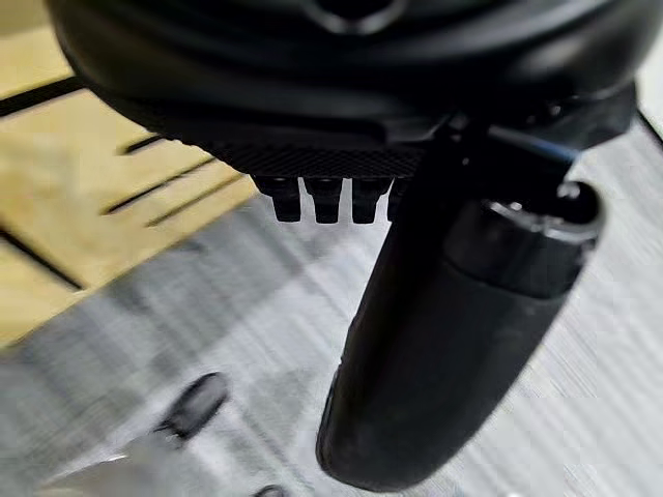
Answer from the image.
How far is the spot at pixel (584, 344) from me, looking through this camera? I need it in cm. 112.4 cm.
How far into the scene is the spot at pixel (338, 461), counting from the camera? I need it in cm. 9.1 cm.
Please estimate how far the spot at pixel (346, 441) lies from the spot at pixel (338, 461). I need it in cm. 1.0 cm.
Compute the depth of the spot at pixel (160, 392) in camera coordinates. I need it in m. 0.584 m.
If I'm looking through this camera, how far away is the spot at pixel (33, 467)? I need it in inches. 19.2 in.
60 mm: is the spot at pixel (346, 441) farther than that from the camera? Yes.
